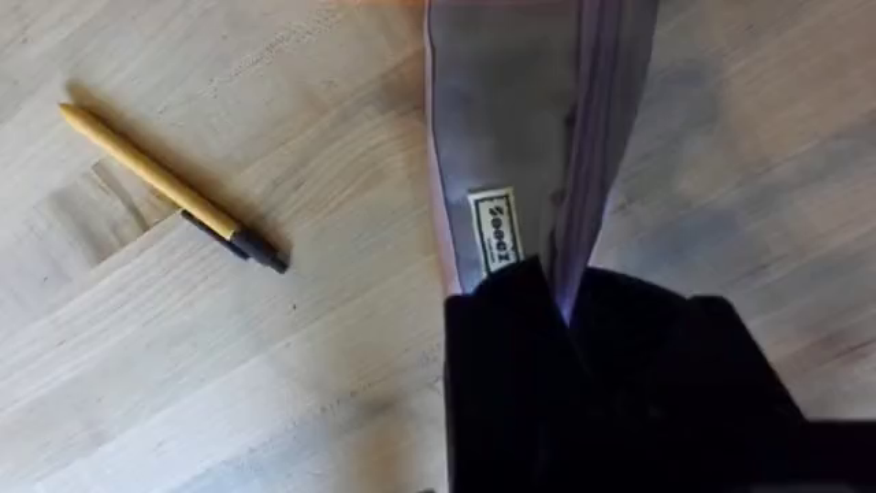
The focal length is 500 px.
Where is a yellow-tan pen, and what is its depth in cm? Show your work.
Pixel: (169, 188)
Edges: (59, 107), (284, 270)
Size in pixels = √((284 - 59)² + (270 - 107)²) = 278 px
Actual size ≈ 14.7 cm
Depth = focal length × actual size / size in pixels = 500 × 14.7 / 278 = 26.4 cm
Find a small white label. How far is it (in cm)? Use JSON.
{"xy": [496, 229], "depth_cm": 22.3}
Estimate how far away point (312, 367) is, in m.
0.287
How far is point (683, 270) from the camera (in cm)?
26.1
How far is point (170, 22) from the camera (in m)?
0.262
